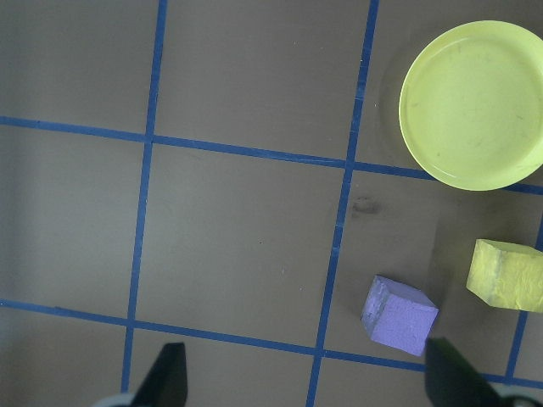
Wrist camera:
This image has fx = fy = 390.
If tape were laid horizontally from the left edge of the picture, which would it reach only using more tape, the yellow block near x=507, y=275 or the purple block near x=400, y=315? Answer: the yellow block
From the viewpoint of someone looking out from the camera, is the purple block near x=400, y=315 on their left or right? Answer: right
